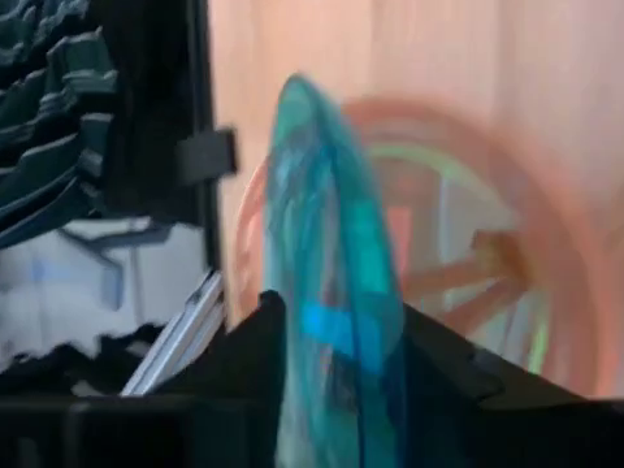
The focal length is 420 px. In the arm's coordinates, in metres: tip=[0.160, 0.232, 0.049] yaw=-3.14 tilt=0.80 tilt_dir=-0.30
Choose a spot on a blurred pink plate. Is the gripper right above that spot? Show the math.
Blurred pink plate: pixel (566, 261)
Where the gripper would land: (453, 267)
Error right in the picture ≈ 0.035 m
Error up in the picture ≈ 0.008 m
Picture right, in the arm's axes = (cos(yaw), sin(yaw)) = (cos(-3.14), sin(-3.14)) = (-1.000, -0.002)
Picture up, in the arm's axes = (-sin(yaw), cos(yaw)) = (0.002, -1.000)
Move = error right × picture right + error up × picture up = 0.035 × (-1.000, -0.002) + 0.008 × (0.002, -1.000) = (-0.035, -0.008) m
Goal = tip + move = (0.160, 0.232) + (-0.035, -0.008) = (0.125, 0.224) m
Distance to move = √((-0.035)² + (-0.008)²) = 0.036 m
Lined up (within 0.02 m)? 0.036 ≥ 0.02, so no
